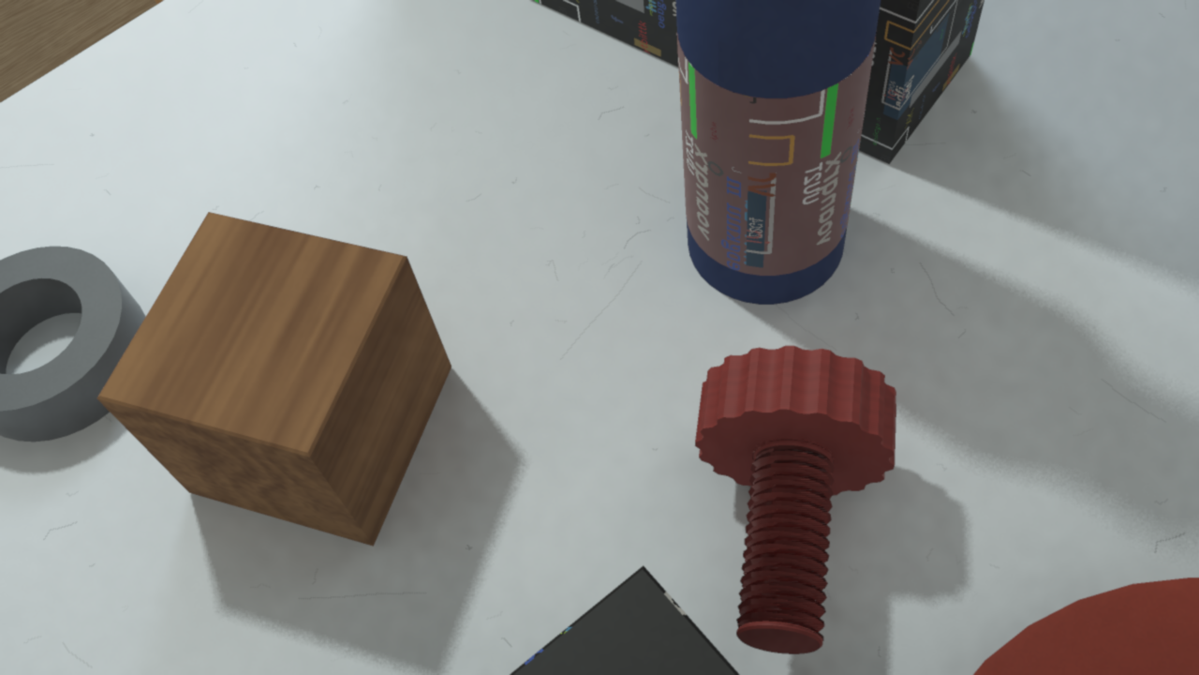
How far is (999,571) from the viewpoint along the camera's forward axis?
28.8 centimetres

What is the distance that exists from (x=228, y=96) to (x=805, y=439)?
23.8 cm

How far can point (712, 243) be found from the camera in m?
0.32

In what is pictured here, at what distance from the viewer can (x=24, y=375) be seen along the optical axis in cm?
32.2

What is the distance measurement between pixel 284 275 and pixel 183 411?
1.61 inches

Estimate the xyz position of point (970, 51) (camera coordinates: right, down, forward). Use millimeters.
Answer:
(118, -91, 372)

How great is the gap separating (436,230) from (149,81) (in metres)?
0.13

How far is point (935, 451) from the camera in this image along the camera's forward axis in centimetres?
30.6

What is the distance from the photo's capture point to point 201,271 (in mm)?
288

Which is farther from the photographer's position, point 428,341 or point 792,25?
point 428,341

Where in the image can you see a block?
(284, 375)

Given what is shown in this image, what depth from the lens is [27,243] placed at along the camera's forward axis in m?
0.37

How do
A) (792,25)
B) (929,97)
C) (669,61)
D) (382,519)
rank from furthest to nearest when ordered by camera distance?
(669,61) > (929,97) > (382,519) > (792,25)

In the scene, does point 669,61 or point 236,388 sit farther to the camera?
point 669,61

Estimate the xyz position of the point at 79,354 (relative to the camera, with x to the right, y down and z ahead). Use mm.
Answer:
(-144, 5, 324)

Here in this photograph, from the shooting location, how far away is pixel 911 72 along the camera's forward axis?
0.33 m

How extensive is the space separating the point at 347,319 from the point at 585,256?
93 millimetres

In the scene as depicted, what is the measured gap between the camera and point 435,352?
0.32m
